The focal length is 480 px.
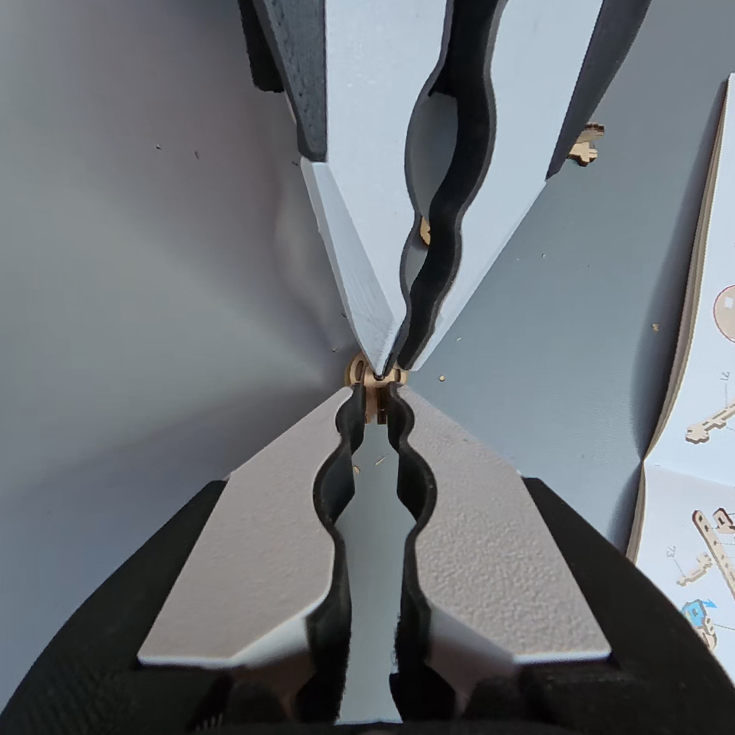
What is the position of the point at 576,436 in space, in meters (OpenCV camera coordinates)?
(0.076, 0.026, 0.168)

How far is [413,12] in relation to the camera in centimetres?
10.3

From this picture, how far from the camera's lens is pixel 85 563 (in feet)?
0.516

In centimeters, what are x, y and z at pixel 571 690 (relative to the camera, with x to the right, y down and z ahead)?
(2.6, 4.1, 5.4)

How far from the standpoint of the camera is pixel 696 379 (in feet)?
0.526

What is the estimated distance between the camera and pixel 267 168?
0.185 metres

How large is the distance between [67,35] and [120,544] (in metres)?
0.182

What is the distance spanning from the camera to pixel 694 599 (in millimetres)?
151

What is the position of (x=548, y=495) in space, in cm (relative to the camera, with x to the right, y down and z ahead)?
(3.5, 2.5, 8.8)

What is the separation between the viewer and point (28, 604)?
154 mm

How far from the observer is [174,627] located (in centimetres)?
6.4

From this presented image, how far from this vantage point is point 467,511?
0.278ft

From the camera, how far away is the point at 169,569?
74 mm

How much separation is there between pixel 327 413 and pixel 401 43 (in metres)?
0.078

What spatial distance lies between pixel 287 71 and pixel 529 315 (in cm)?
11.3

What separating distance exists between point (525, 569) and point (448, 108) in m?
0.174
